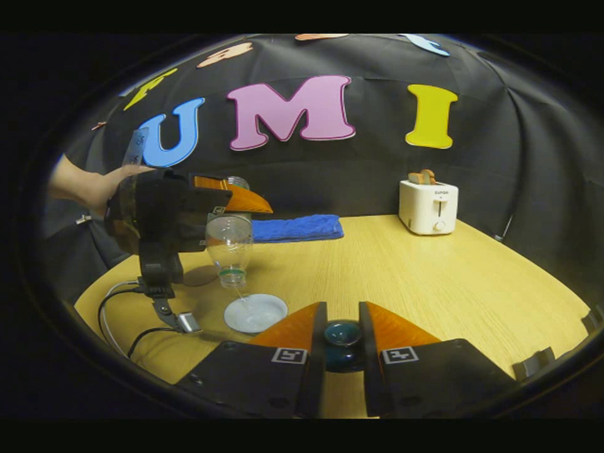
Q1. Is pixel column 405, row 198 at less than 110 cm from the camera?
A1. yep

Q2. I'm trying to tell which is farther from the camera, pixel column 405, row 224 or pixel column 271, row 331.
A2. pixel column 405, row 224

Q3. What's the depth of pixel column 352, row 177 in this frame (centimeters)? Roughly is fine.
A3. roughly 64 cm

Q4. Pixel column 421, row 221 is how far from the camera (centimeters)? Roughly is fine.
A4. roughly 47 cm

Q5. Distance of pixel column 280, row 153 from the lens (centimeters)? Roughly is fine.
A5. roughly 62 cm

